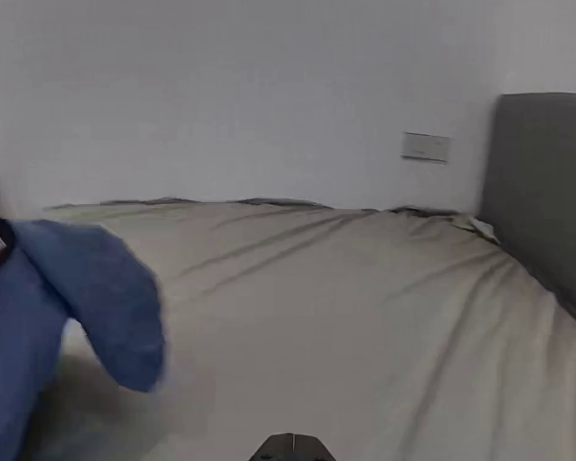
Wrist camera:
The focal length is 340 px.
Q: Could you estimate how far the point at x=537, y=386 is from the camera? (Unit: inches) Tell me briefly.
A: Maybe 15.8 inches.
Q: The point at x=195, y=131 closer than 29 inches to the lens? Answer yes or no.
A: no
Q: The point at x=398, y=59 is how far from the camera? (Unit: inches) Tell me briefly.
A: I'd estimate 43.6 inches.
Q: Where along the depth axis is the point at x=257, y=168, counting from the camera? (Unit: inches) Tell me briefly.
A: Depth: 50.7 inches.
Q: For the log: distance between the point at x=537, y=386 and the point at x=398, y=59? (Unit: inches) Tell me briefly.
A: Approximately 43.3 inches.
Q: What distance is the point at x=96, y=94 from the camera at? (Unit: inches) Tell me briefly.
A: Somewhere near 48.2 inches.
